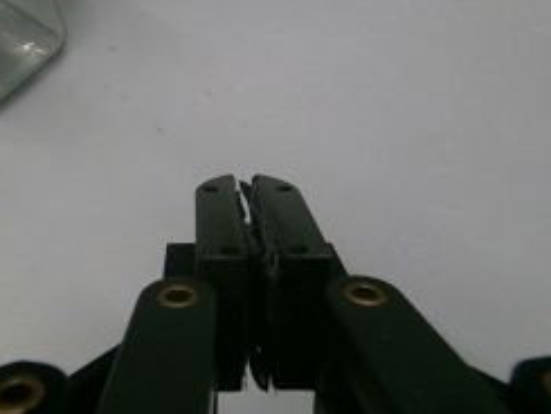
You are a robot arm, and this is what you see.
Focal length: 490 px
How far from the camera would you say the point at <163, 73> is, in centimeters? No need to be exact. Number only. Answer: 21
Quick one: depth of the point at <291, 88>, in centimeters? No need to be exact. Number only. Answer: 21
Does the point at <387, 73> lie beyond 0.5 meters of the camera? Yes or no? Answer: no
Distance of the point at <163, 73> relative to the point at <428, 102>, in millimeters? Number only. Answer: 112
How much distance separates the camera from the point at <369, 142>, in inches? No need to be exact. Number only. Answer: 8
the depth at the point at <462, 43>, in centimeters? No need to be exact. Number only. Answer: 22
